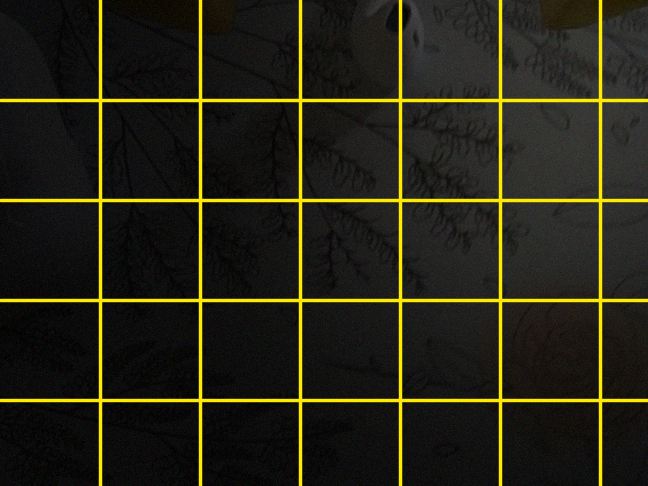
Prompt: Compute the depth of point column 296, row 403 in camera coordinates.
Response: It's 0.111m away.

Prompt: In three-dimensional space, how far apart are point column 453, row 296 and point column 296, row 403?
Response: roughly 0.034m

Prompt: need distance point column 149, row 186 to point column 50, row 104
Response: About 0.022m.

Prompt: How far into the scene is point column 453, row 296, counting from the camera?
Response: I'd estimate 0.113m.

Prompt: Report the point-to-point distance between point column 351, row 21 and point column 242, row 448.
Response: They're about 0.084m apart.

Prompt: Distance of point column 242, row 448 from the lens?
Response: Maybe 0.110m.

